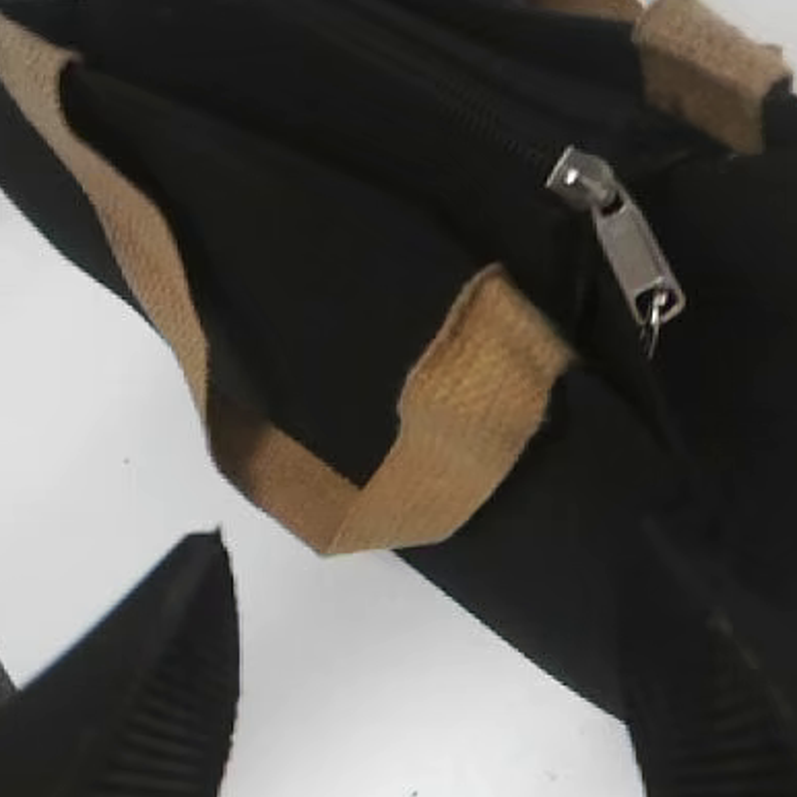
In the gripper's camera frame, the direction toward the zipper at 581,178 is up.
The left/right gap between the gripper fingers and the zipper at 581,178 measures 0.026m to the right.
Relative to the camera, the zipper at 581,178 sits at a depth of 0.164m.
